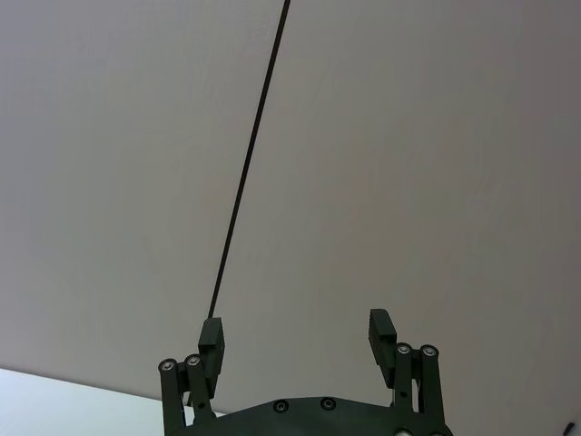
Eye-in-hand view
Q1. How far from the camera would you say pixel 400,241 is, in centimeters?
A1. It's roughly 29.1 cm from the lens.

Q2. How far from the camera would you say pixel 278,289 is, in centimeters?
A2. It's roughly 31.0 cm from the lens.

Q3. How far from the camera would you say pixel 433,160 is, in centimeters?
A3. It's roughly 26.8 cm from the lens.

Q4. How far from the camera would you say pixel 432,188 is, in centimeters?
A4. It's roughly 27.6 cm from the lens.

